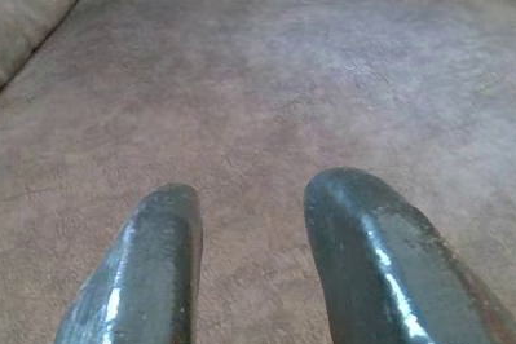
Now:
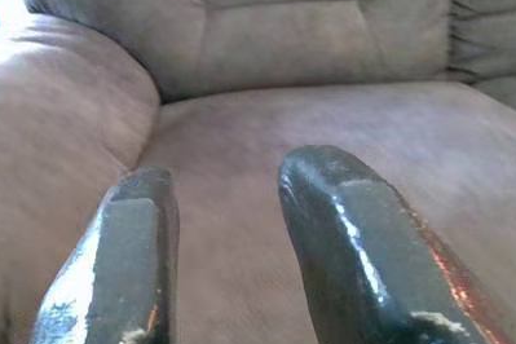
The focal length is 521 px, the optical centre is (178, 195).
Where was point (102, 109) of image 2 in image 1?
out of view
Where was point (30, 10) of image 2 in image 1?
out of view
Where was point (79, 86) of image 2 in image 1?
out of view
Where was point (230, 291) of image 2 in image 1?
hidden
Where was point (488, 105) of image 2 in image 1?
out of view
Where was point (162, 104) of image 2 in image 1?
out of view
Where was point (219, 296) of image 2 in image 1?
hidden
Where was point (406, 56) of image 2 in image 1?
out of view
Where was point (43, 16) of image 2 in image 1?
out of view
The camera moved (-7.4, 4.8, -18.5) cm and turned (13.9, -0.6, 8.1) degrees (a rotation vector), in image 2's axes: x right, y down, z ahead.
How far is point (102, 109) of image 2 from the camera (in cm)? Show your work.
Same point in image 1: out of view, so can't triangulate
Depth ~ 57.9 cm
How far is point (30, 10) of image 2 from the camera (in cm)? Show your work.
Same point in image 1: out of view, so can't triangulate
Depth ~ 81.0 cm
